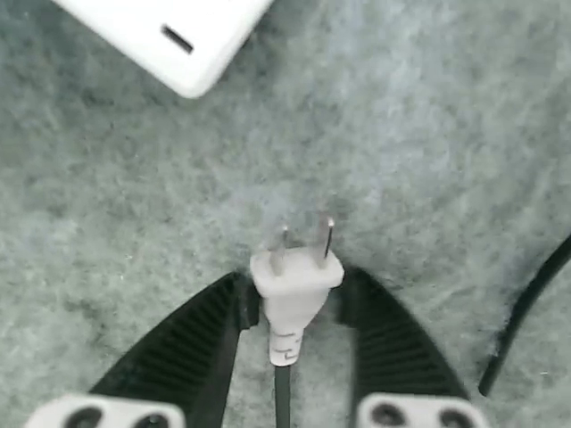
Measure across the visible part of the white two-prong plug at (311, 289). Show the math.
True size ≈ 2.1 cm
Opposite edges: (263, 300), (340, 283)
Apparent size = √((340 - 263)² + (300 - 283)²) = 79 px
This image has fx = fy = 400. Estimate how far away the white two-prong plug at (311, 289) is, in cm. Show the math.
Distance from the camera = focal length × true size / apparent size = 400 × 2.1 / 79 = 10.6 cm
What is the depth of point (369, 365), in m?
0.087
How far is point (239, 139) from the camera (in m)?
0.103
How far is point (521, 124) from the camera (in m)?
0.104
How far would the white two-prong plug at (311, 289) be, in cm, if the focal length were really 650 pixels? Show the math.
Distance from the camera = focal length × true size / apparent size = 650 × 2.1 / 79 = 17.3 cm
